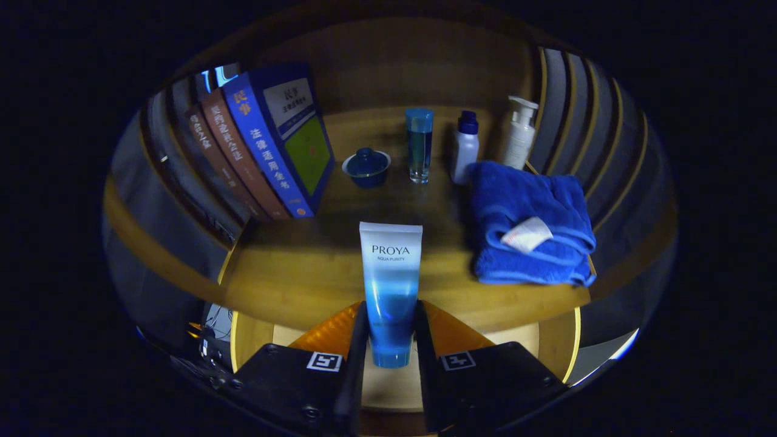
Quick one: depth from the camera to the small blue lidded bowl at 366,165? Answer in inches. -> About 9.9 in
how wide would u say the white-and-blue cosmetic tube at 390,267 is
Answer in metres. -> About 0.033 m
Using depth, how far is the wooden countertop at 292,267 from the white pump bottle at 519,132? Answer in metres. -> About 0.355 m
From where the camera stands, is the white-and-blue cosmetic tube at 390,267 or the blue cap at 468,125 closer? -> The white-and-blue cosmetic tube
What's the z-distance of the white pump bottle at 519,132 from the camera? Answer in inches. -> About 7.7 in
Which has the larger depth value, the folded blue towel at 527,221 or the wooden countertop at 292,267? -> The wooden countertop
